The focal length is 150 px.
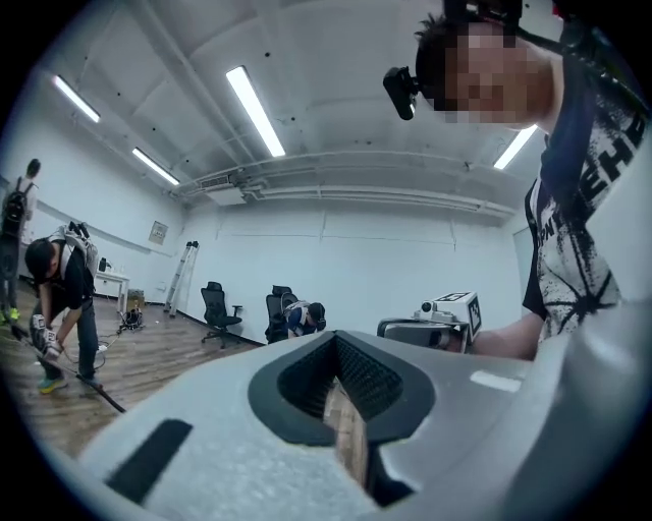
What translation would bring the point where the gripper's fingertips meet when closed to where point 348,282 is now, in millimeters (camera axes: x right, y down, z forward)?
(313, 391, 2421)

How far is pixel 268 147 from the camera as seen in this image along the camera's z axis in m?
1.717

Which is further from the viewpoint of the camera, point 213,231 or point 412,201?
point 213,231

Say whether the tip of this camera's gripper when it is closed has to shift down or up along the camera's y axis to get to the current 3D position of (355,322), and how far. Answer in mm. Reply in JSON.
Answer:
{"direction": "down", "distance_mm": 1016}

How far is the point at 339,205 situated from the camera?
2.996 meters

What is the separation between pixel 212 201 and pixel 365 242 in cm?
449.9

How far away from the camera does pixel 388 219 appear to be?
273.1 centimetres

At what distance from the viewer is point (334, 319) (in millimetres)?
2403

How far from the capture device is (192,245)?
3.260m

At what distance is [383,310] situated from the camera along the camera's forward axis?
2.304 metres

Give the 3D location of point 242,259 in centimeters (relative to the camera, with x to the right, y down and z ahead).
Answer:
(-186.5, 8.7, 303.3)

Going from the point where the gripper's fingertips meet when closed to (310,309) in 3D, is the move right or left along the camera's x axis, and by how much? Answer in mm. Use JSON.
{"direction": "left", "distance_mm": 213}

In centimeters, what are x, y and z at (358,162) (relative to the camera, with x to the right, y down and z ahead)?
(54.7, -181.9, 267.1)

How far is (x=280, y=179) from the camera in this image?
3.083 metres

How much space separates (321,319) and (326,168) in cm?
266.4

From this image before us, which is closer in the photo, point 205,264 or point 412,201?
point 412,201

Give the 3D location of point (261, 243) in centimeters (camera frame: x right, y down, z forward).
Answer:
(-143.8, -25.8, 305.3)

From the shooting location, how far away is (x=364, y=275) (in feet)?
8.267

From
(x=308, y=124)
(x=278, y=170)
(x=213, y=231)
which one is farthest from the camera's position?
(x=213, y=231)

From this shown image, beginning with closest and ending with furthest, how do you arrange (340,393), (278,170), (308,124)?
(340,393)
(308,124)
(278,170)

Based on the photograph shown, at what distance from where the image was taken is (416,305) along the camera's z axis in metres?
2.229

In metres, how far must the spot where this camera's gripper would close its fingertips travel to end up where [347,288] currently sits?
2.461

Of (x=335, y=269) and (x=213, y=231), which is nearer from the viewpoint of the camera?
(x=335, y=269)

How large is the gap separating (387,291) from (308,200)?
7.841 feet

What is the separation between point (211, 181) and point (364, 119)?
3255 millimetres

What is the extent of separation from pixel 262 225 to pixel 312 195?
1362 millimetres

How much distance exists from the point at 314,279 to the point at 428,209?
2.593m
